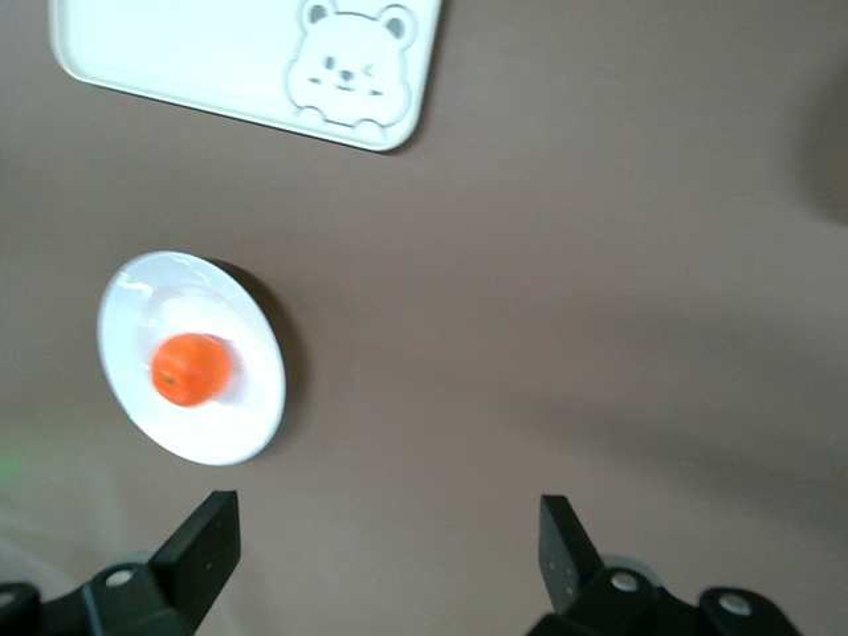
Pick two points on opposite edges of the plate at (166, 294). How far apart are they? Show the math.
Actual size ≈ 22.7 cm
Endpoints: (140, 256), (242, 459)
Size in the image = √((242 − 140)² + (459 − 256)²) = 227 px
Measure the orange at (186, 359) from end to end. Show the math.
Actual size ≈ 6.9 cm
Endpoints: (177, 335), (203, 400)
Size in the image = √((203 − 177)² + (400 − 335)²) = 70 px
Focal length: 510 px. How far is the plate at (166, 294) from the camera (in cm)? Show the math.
Depth = focal length × actual size ÷ size in the image = 510 × 22.7 ÷ 227 = 51.0 cm
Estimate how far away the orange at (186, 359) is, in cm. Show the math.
Depth = focal length × actual size ÷ size in the image = 510 × 6.9 ÷ 70 = 50.3 cm
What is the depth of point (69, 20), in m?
0.496
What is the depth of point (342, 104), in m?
0.432
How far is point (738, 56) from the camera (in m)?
0.344
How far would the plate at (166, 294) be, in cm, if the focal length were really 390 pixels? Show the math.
Depth = focal length × actual size ÷ size in the image = 390 × 22.7 ÷ 227 = 39.0 cm
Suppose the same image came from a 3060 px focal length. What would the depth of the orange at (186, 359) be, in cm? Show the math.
Depth = focal length × actual size ÷ size in the image = 3060 × 6.9 ÷ 70 = 301.6 cm
